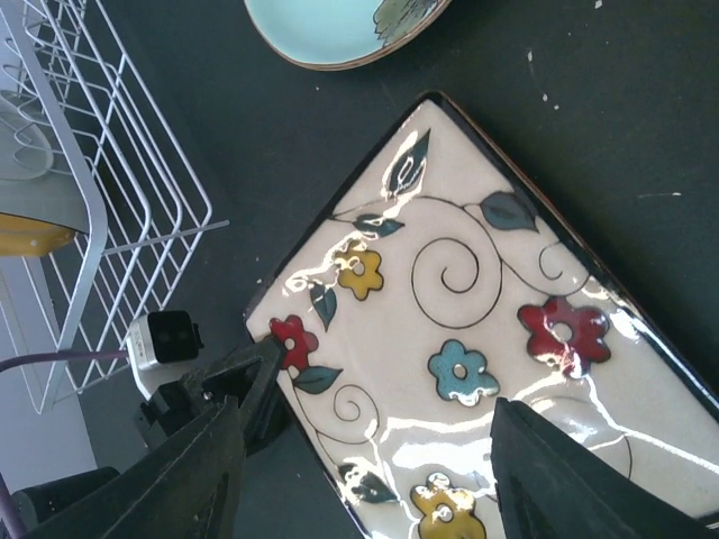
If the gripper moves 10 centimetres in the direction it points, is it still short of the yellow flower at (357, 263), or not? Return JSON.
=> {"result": true}
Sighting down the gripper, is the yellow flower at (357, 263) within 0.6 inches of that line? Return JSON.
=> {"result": false}
